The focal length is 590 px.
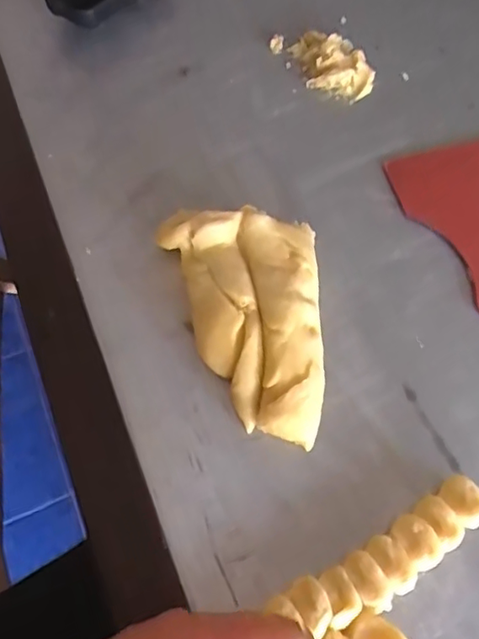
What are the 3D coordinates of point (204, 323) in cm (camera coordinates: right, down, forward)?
(-2.0, 0.2, 33.8)

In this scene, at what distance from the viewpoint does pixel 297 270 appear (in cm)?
35.4

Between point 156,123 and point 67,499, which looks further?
point 67,499

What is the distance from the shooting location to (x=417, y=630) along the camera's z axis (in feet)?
0.92

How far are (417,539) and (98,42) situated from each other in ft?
1.44

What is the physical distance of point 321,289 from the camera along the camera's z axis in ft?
1.17

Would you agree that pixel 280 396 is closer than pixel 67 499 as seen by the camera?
Yes

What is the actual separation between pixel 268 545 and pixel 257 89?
1.074 ft

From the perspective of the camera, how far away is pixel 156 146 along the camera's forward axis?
0.44m

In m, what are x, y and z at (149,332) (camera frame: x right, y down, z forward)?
(-0.054, 0.008, 0.357)

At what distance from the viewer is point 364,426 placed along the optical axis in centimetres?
32.3

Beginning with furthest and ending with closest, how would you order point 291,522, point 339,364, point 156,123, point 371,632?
point 156,123, point 339,364, point 291,522, point 371,632

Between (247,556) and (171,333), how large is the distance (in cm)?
13.3

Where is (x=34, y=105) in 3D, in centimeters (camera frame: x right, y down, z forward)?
(-16.2, -16.9, 47.2)

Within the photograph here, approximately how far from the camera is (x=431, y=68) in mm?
456

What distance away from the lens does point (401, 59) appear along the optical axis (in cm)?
45.6

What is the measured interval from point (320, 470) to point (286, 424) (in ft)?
0.10

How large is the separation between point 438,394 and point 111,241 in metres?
0.23

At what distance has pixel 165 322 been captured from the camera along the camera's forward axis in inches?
14.19

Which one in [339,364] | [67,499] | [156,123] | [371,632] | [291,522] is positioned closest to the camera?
[371,632]

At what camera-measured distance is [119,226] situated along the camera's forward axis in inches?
15.61

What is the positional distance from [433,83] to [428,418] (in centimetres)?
27.1
